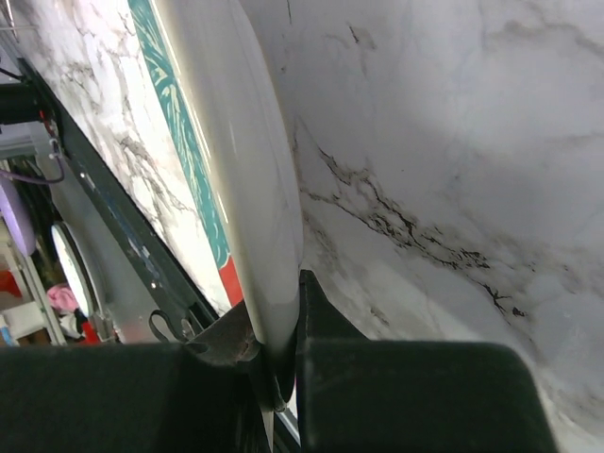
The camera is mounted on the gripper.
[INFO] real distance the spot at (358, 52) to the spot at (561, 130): 7.2 centimetres
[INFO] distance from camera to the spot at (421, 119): 12.4 centimetres
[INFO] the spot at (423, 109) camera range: 12.2 centimetres
